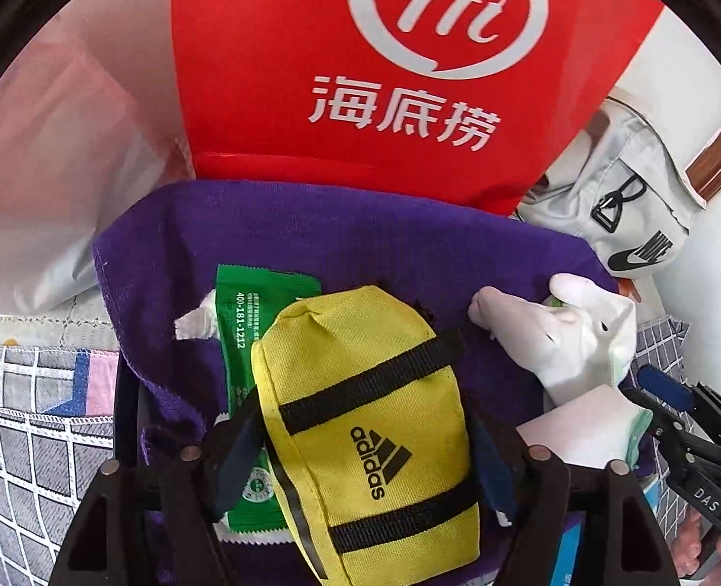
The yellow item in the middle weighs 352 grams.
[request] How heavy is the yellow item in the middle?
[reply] 352 grams.
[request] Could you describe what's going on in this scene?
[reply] A robot's or hand-held gripper's black jaws are positioned around a yellow pouch with black straps, which rests on purple cloth beside a green packet and a white soft item. Around them are a red bag, a pale plastic bag, a light-coloured bag or cap with a swoosh logo, and grey checked fabric.
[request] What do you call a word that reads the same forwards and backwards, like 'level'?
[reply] A word like that is called a palindrome.
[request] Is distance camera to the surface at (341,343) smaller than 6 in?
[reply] yes
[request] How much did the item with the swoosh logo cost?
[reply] I can't tell its price from the photo.
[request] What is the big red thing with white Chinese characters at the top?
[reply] It looks like a red paper bag with a white logo and Chinese characters printed on it.
